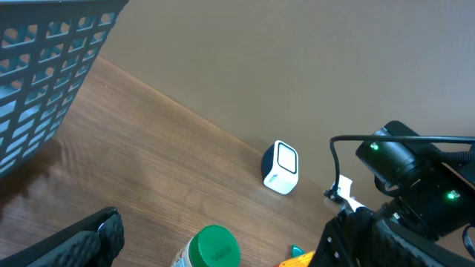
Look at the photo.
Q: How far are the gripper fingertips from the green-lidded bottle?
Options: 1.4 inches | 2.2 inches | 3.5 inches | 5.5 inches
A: 5.5 inches
